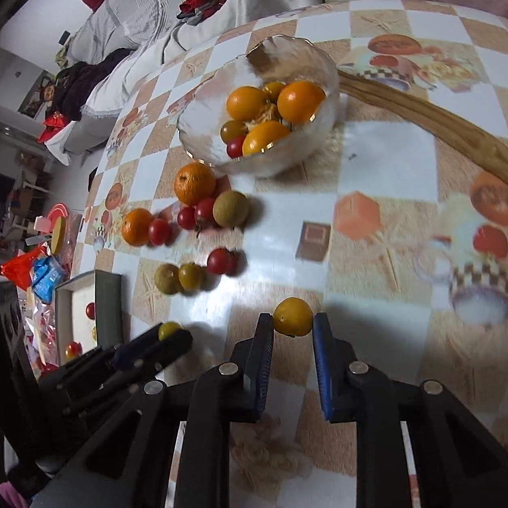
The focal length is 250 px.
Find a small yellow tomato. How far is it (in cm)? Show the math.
Location: (292, 317)
Endpoints: (292, 297), (292, 337)
Apparent span = 337 - 297 = 40 px
True span ≈ 2.1 cm
Distance from the camera = focal length × true span / apparent span = 250 × 2.1 / 40 = 13.1 cm
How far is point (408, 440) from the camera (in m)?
0.104
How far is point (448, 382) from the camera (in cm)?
11.1
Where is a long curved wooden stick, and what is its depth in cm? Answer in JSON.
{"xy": [479, 145], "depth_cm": 11.5}
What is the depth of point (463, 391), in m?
0.106
